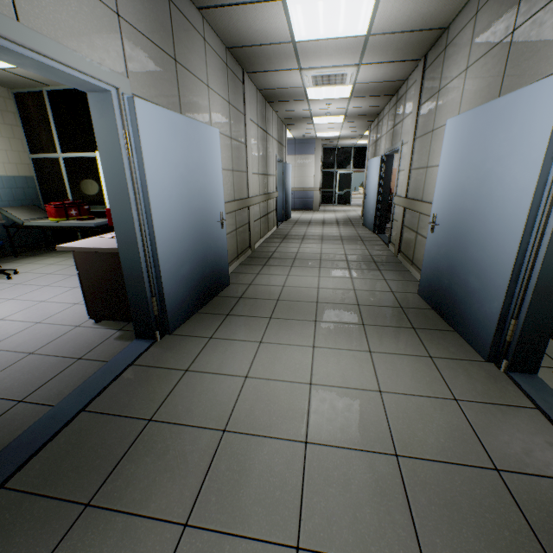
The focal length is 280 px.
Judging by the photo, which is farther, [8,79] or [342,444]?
[8,79]

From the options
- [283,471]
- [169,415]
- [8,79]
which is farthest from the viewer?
[8,79]

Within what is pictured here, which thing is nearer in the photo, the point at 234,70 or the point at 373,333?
the point at 373,333

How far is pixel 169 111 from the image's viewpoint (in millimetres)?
2459

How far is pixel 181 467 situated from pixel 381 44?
5412 mm

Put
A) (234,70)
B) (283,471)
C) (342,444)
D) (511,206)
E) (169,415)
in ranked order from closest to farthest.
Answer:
(283,471) < (342,444) < (169,415) < (511,206) < (234,70)

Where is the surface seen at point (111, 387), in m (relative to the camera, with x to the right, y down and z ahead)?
(-1.23, 0.83, 2.07)

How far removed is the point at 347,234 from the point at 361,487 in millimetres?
7000

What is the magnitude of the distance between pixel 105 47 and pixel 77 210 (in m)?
4.74

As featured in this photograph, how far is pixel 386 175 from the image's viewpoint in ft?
23.7

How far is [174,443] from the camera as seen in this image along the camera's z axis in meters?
1.62

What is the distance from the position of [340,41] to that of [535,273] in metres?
3.93

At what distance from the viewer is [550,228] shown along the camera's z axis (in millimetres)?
1803

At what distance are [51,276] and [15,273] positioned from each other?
67 centimetres

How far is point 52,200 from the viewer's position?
6.44 metres

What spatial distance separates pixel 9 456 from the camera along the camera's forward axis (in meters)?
1.52

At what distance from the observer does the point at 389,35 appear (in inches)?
147

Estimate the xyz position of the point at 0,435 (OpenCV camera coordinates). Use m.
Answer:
(-1.68, 0.97, 1.69)

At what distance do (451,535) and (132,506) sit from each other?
4.71ft

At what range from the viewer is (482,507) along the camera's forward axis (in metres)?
1.29

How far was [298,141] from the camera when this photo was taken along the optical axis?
42.6 feet

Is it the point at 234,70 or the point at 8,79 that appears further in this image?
the point at 8,79

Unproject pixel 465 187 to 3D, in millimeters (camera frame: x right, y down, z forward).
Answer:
(1774, -832, 2598)
